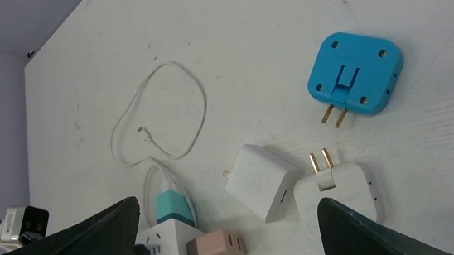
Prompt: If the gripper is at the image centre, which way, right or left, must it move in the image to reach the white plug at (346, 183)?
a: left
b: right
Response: b

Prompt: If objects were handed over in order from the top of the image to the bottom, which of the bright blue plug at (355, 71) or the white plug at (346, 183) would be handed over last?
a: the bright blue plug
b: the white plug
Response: b

